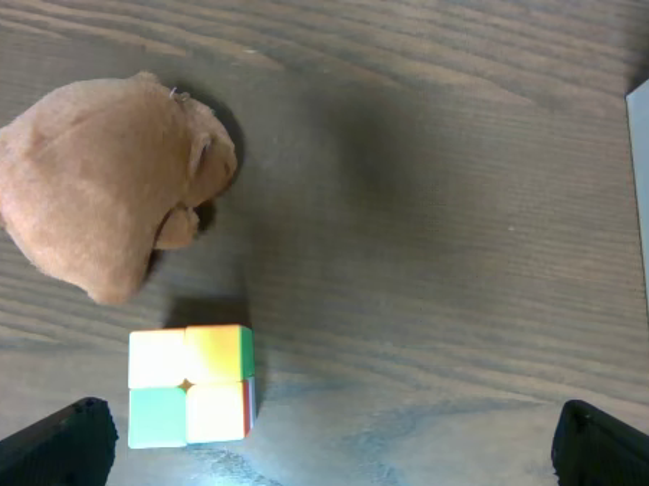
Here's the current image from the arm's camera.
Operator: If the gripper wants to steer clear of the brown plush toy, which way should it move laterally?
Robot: Right
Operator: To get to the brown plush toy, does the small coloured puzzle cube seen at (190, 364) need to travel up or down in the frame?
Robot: Up
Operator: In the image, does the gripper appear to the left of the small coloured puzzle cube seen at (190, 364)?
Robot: No
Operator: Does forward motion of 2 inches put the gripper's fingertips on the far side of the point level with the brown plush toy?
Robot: No
